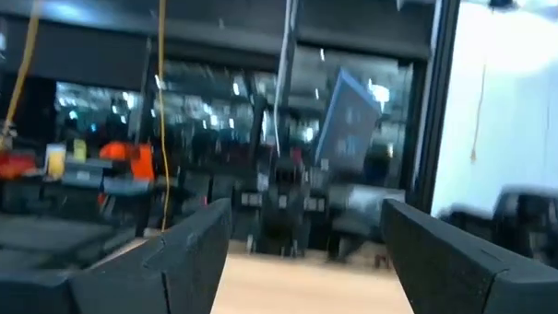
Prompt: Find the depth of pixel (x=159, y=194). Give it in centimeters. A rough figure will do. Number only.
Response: 256

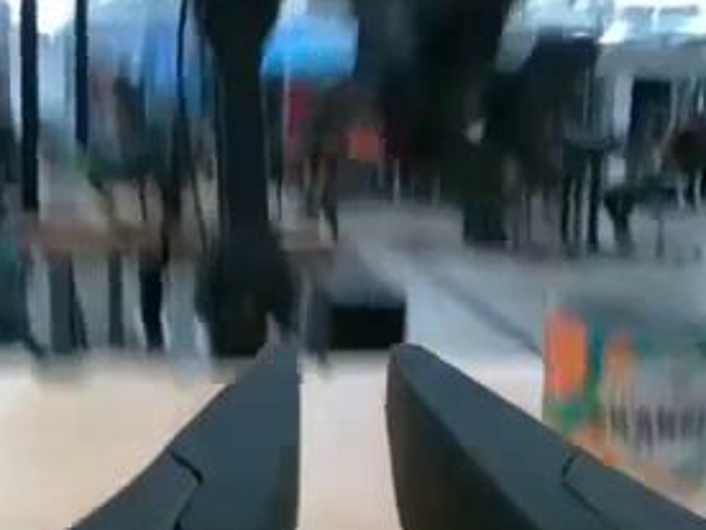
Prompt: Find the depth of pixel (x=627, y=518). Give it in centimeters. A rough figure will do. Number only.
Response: 7

